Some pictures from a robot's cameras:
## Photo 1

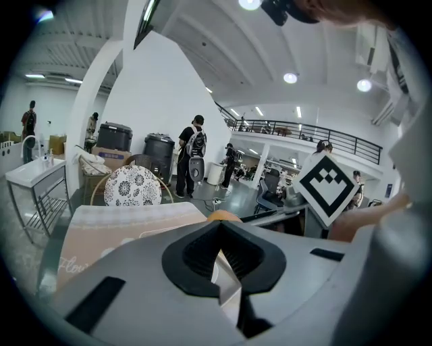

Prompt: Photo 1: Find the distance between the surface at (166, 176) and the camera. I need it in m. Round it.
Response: The distance between the lens and the surface at (166, 176) is 1.9m.

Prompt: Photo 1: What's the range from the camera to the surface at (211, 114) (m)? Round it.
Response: Relative to the camera, the surface at (211, 114) sits at a depth of 3.0m.

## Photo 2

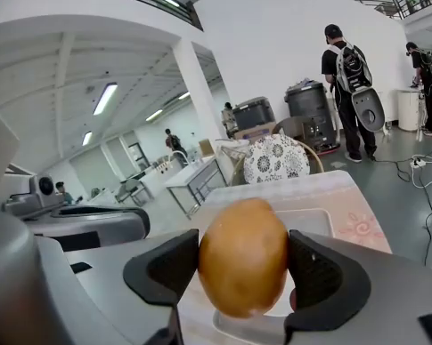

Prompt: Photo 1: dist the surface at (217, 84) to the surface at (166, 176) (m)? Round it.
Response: A straight line from the surface at (217, 84) to the surface at (166, 176) would be 7.1m long.

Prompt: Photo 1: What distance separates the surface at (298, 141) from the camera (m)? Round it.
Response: The distance between the lens and the surface at (298, 141) is 3.5m.

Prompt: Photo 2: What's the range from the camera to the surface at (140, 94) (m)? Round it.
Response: The surface at (140, 94) sits 3.3m from the camera.

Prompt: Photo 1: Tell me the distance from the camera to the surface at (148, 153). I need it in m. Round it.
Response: The z-distance from the camera to the surface at (148, 153) is 1.6m.

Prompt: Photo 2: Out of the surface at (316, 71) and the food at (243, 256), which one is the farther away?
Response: Of the pair the surface at (316, 71) and the food at (243, 256), the one farther out is the surface at (316, 71).

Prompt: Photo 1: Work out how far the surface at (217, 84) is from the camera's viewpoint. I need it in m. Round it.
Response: Relative to the camera, the surface at (217, 84) sits at a depth of 5.6m.

